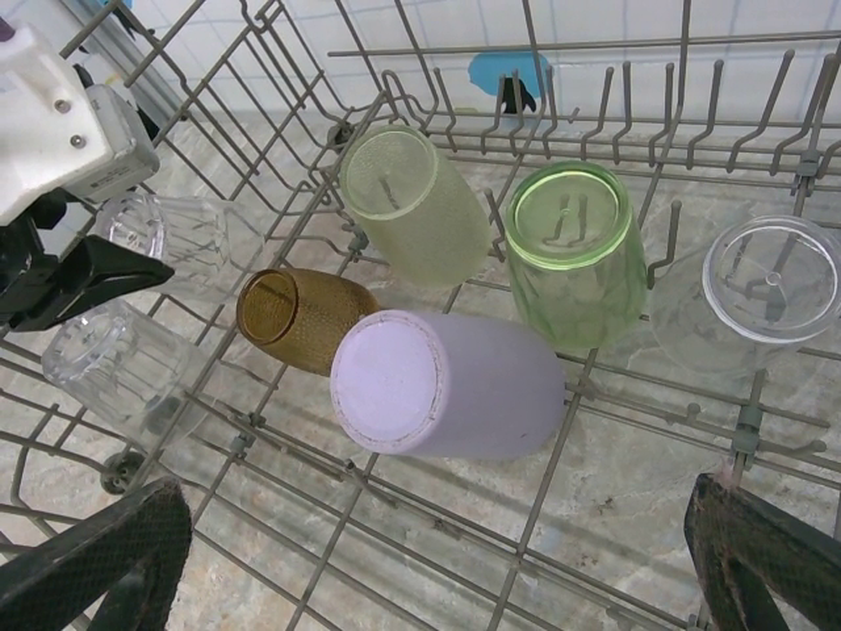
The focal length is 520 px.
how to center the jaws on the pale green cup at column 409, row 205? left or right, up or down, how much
1.4 cm to the left / 0.1 cm up
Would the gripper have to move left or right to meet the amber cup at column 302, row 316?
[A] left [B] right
A
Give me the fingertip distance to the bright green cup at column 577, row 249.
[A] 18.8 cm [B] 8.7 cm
A
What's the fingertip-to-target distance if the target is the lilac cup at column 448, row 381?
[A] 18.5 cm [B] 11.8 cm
B
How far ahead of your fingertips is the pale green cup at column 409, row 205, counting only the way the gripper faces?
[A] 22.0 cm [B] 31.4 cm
A
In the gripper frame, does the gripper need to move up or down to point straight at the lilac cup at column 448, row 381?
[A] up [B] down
B
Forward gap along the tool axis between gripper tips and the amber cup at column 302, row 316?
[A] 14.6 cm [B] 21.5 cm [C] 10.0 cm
B
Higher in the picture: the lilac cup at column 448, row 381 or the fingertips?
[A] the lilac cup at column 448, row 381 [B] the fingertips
A
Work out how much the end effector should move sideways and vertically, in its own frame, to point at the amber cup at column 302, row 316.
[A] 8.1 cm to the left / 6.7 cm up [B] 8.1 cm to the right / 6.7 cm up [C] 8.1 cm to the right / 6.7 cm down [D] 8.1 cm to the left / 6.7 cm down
D
